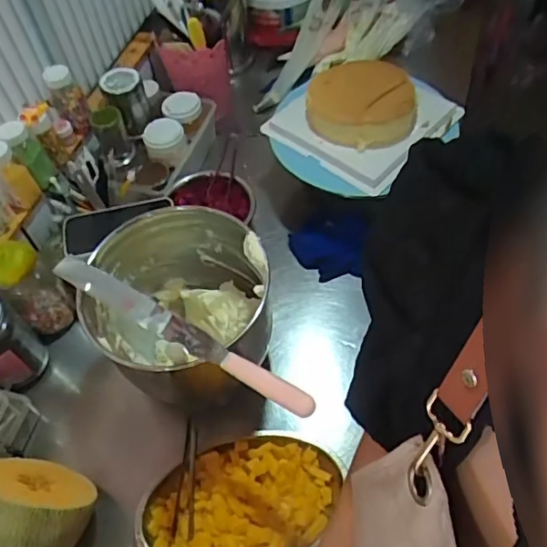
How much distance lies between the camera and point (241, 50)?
1345 millimetres

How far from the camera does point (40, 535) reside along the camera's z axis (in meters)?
0.60

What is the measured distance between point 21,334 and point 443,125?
0.73m

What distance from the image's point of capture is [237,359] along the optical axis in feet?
1.94

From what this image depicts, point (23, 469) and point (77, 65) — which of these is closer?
point (23, 469)

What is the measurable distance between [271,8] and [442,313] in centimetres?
121.7

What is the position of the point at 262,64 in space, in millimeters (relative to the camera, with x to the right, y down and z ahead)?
(-27, -497, 1317)

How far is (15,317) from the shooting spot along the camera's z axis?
0.79m

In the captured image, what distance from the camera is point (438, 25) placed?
1257mm

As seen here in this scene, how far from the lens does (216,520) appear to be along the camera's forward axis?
26.64 inches

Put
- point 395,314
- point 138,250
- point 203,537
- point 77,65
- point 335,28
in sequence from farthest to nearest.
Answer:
point 335,28
point 77,65
point 138,250
point 203,537
point 395,314

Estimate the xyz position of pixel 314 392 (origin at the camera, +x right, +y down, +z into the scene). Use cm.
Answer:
(6.1, 17.5, 81.4)

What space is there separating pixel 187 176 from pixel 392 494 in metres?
0.75

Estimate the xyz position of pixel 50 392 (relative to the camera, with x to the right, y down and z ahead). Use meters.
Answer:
(-0.363, 0.194, 0.904)

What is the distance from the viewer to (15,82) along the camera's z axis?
0.82m

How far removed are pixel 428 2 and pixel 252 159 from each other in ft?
1.78

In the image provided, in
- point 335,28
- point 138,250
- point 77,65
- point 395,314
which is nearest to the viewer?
point 395,314

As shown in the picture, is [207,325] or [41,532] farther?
[207,325]

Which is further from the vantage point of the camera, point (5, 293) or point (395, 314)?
point (5, 293)

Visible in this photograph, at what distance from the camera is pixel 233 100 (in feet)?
4.30

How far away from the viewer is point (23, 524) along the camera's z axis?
1.941ft

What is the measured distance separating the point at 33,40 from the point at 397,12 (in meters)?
0.76

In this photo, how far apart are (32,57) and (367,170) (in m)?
0.54
